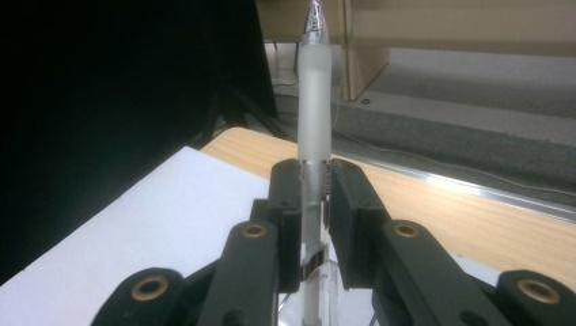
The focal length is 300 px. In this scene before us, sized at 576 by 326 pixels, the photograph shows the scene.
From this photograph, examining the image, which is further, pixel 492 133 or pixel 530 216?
pixel 492 133

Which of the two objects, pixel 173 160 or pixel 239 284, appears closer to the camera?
pixel 239 284

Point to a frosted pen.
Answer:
(313,88)

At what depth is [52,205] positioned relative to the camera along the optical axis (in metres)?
0.759

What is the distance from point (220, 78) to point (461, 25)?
1057 mm

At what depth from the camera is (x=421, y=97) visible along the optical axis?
1646 millimetres

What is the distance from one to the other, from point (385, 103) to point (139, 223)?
1543 millimetres

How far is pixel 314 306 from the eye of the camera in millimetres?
91

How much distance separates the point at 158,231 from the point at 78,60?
65.5 cm

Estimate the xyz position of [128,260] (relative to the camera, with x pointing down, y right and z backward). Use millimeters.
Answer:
(105, -174, -322)

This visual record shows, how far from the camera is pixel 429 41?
1351mm

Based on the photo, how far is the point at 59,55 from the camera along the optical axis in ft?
2.334

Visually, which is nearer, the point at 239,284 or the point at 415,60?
the point at 239,284

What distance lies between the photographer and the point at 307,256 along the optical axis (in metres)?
0.092

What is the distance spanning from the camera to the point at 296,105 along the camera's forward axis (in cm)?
178.6

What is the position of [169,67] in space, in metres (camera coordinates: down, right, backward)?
(-0.335, -0.406, -1.013)

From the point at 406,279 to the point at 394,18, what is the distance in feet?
5.154

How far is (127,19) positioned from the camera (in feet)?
2.779
